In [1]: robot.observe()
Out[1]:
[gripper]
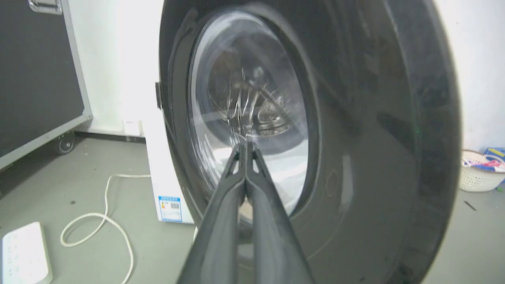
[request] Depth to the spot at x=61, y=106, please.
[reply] From the look of it, the spot at x=61, y=106 is 89.4 cm from the camera.
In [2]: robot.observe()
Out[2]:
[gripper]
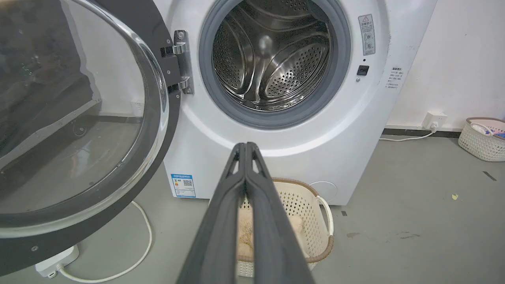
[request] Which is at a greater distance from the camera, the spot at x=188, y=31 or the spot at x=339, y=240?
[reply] Of the spot at x=188, y=31 and the spot at x=339, y=240, the more remote from the camera is the spot at x=339, y=240.
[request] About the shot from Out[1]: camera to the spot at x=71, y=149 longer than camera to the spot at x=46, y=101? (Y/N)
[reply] Y
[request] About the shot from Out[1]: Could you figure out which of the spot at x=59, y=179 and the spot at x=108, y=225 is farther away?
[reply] Looking at the spot at x=59, y=179 and the spot at x=108, y=225, the one further back is the spot at x=59, y=179.
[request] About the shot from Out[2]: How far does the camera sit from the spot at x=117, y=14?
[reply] Along the camera's viewing axis, the spot at x=117, y=14 is 26.6 cm out.
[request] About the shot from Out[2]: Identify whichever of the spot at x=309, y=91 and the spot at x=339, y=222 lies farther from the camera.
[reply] From the camera's viewpoint, the farther of the spot at x=309, y=91 and the spot at x=339, y=222 is the spot at x=339, y=222.
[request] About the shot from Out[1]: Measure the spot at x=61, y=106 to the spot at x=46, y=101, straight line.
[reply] Taking depth into account, the spot at x=61, y=106 and the spot at x=46, y=101 are 8.1 cm apart.
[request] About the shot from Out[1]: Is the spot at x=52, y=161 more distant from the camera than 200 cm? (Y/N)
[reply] N
